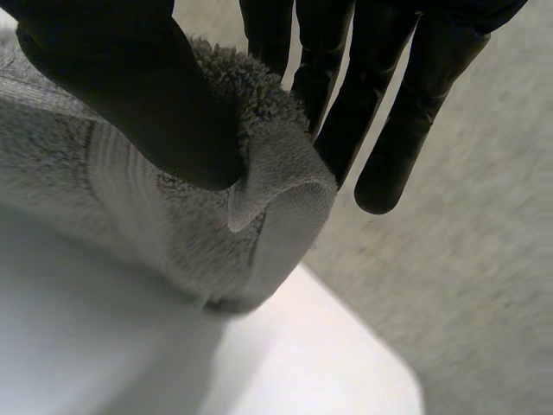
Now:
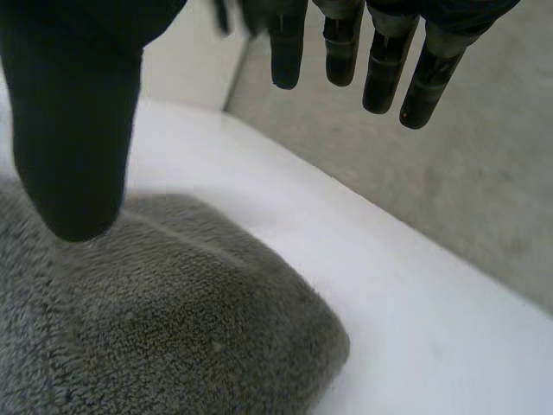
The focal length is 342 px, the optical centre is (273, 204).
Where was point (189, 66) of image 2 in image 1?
out of view
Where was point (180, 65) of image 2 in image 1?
out of view
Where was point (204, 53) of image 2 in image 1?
out of view
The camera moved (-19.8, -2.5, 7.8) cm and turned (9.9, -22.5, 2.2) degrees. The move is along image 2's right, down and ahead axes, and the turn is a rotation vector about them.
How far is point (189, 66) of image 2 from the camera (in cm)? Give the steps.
Same point in image 1: out of view, so can't triangulate
Estimated depth ≈ 77.5 cm
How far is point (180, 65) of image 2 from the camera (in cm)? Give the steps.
Same point in image 1: out of view, so can't triangulate
Estimated depth ≈ 75.9 cm
